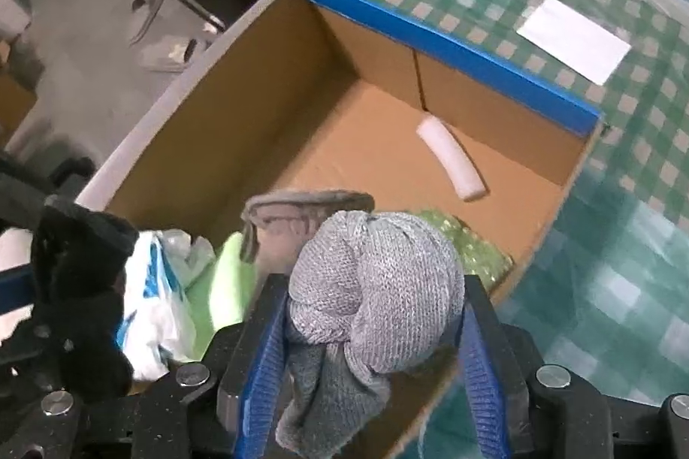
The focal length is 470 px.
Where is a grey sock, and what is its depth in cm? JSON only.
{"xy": [377, 284], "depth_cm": 10.0}
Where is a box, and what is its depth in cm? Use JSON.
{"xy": [318, 91], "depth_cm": 39.6}
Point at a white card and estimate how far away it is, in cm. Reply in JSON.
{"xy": [552, 26], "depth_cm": 78.6}
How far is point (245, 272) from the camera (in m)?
0.302
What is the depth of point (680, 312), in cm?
27.5
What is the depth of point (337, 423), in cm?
10.8
